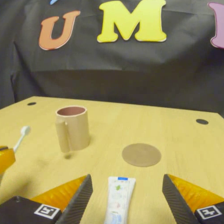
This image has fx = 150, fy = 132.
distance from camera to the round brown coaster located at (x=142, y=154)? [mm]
approximately 312 mm
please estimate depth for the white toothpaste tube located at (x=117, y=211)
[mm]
approximately 159 mm
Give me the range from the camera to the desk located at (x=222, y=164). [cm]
approximately 23.4 cm
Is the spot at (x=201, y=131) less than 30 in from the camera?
yes
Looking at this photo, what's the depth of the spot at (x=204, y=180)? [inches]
approximately 8.0 in
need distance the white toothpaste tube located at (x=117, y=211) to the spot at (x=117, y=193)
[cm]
approximately 3.9 cm
